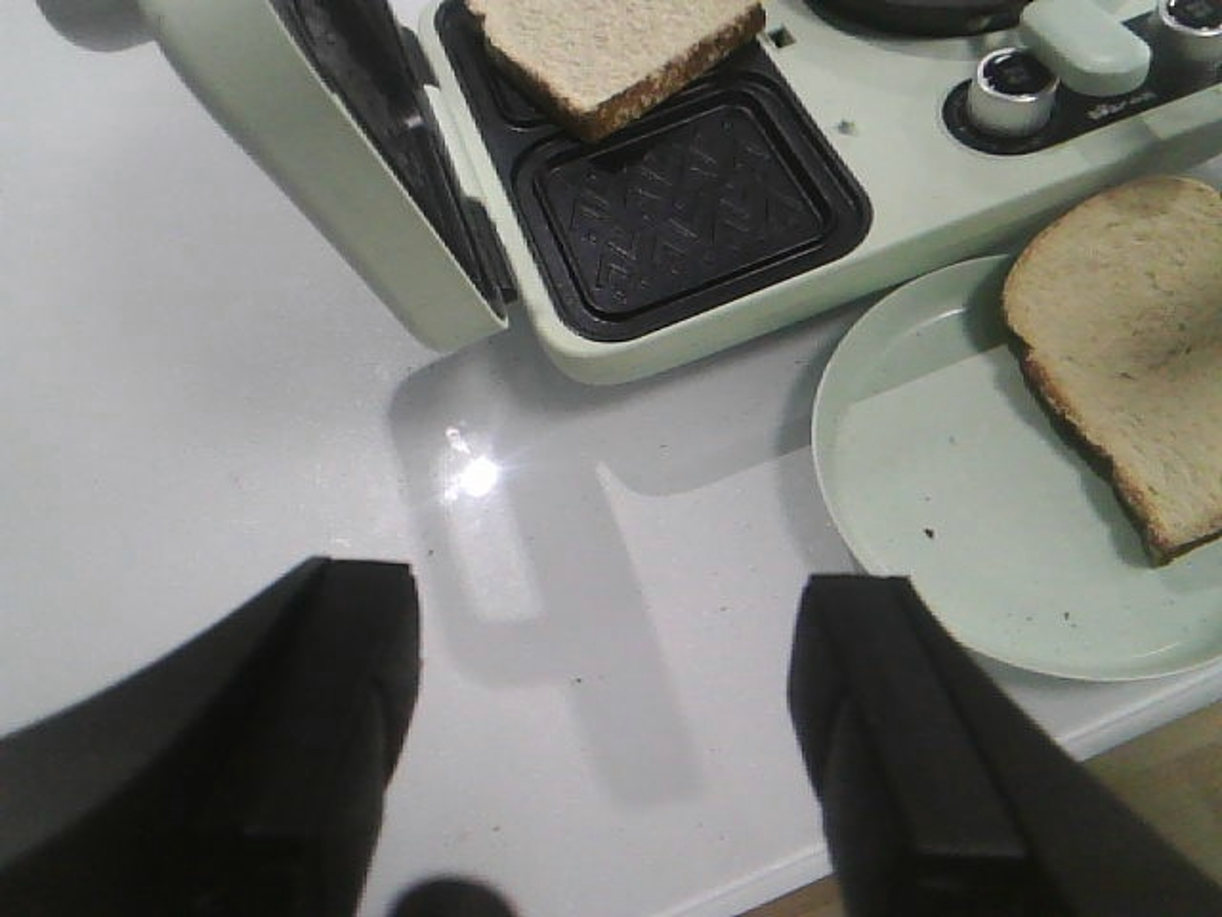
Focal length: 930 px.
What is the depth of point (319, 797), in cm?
7.7
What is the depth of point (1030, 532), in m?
0.365
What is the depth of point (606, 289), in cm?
39.0
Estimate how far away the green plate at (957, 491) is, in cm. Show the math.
Physical span ≈ 17.0 cm
Opposite edges: (864, 316), (1133, 677)
Span in the image = √((1133 − 864)² + (677 − 316)²) = 450 px
Distance = focal length × physical span / span in the image = 930 × 17.0 / 450 = 35.1 cm
